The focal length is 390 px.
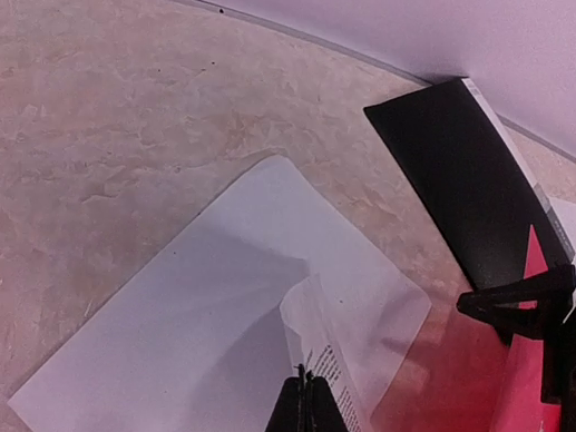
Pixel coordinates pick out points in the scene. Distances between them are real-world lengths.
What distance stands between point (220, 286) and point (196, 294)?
0.019m

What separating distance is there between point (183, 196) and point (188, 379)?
139 mm

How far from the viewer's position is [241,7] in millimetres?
429

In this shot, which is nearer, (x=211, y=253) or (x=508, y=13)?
(x=211, y=253)

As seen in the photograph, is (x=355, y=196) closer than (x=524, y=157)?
Yes

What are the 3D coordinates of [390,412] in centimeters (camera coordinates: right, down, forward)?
(8.4, 16.5, 29.4)

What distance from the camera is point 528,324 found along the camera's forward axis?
221 mm

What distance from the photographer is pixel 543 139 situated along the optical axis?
631 millimetres

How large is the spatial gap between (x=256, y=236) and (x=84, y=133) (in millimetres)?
167

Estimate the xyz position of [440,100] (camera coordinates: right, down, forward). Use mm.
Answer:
(198, -149, 470)

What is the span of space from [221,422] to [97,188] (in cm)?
19.3

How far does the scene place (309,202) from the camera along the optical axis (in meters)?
0.348

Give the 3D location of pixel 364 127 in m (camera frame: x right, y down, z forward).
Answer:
(0.084, -0.097, 0.420)

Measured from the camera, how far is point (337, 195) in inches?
14.35

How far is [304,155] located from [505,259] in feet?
0.863

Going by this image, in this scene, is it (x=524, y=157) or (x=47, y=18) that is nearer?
(x=47, y=18)

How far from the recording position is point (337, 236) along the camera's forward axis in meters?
0.346

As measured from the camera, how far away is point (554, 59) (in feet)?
1.549

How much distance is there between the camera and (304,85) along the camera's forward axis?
0.411 meters

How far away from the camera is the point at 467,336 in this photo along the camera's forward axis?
1.174 feet

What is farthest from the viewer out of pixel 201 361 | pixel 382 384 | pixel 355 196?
pixel 355 196

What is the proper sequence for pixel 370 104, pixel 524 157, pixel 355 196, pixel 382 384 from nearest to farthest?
pixel 382 384
pixel 355 196
pixel 370 104
pixel 524 157

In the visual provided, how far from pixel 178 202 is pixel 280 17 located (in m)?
0.285
